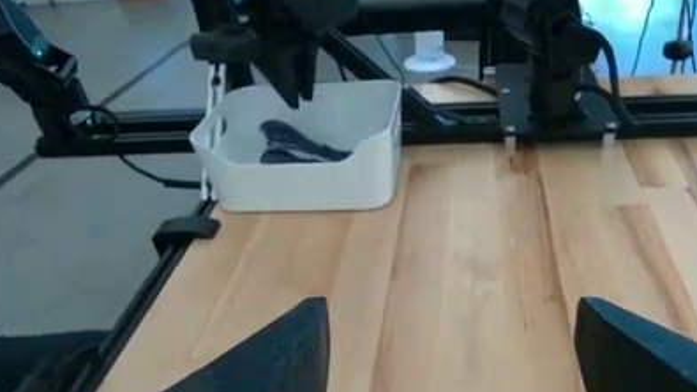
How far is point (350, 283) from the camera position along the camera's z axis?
1.543ft

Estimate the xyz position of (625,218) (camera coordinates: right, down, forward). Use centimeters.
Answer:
(25.0, 2.0, 48.9)

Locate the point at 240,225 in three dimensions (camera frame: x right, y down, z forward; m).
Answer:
(-0.103, 0.029, 0.566)

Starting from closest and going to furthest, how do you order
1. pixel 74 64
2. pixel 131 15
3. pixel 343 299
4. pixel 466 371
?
pixel 466 371
pixel 343 299
pixel 74 64
pixel 131 15

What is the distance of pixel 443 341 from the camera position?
400mm

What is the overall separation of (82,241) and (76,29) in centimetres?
304.1

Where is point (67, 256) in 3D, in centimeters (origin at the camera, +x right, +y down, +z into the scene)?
(-95.1, 21.1, 203.4)

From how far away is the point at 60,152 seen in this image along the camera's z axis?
2.480 feet

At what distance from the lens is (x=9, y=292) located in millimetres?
1911

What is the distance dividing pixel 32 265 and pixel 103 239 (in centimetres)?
23.0

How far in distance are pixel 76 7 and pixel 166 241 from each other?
537.2 centimetres

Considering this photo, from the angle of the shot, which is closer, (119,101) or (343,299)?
(343,299)

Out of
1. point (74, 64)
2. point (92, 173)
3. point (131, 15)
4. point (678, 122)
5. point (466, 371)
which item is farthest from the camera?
point (131, 15)

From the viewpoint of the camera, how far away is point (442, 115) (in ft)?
2.137

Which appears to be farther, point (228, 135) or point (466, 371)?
point (228, 135)

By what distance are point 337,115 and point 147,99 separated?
272.3 cm

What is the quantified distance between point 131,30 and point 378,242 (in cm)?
432.7

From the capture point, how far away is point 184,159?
0.705 m

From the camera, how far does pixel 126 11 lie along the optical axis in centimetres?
489.0

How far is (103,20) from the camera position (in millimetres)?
4689

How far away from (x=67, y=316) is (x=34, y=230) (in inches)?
23.90

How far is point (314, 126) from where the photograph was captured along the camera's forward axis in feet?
2.111
